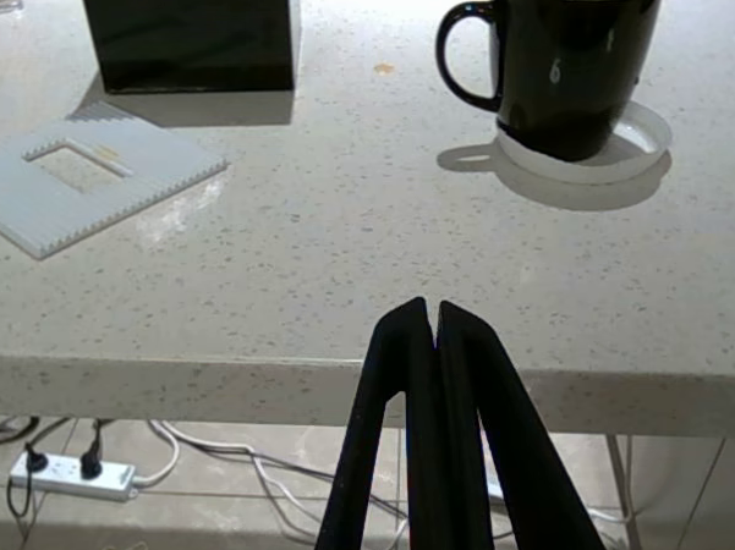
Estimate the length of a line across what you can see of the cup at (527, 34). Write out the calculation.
True size ≈ 11.0 cm
Edges: (452, 9), (638, 71)
Apparent size = √((638 - 452)² + (71 - 9)²) = 196 px
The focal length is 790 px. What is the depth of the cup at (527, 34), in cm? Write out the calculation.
Depth = focal length × true size / apparent size = 790 × 11.0 / 196 = 44.3 cm
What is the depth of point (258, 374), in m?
0.350
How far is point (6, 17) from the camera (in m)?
0.669
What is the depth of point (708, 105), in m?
0.531
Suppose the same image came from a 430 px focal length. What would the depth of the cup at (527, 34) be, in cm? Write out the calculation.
Depth = focal length × true size / apparent size = 430 × 11.0 / 196 = 24.1 cm
